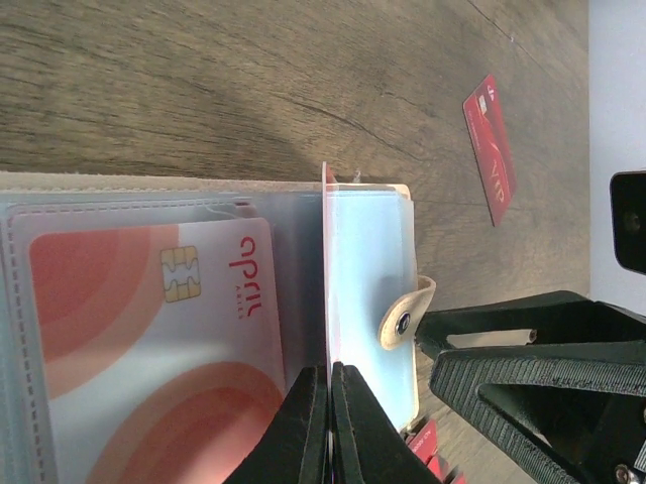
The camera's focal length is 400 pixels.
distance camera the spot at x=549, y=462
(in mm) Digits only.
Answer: 129
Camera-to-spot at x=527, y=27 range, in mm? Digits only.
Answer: 313
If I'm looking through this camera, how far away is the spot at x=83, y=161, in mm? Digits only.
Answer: 83
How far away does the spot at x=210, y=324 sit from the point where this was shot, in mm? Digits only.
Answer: 97
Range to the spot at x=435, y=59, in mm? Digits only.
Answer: 199
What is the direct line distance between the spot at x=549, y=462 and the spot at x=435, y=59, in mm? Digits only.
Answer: 181
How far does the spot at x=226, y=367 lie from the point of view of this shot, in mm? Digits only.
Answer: 101
